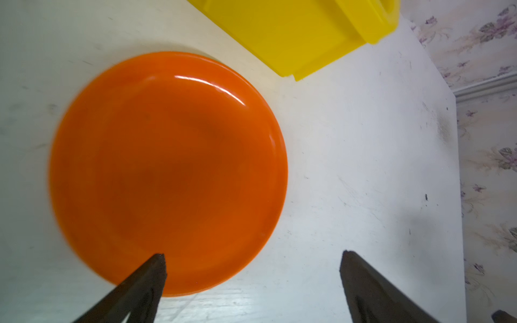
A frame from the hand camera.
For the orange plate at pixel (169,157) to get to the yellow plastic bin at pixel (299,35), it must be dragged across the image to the right.
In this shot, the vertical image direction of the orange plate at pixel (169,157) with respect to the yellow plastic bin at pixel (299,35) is down.
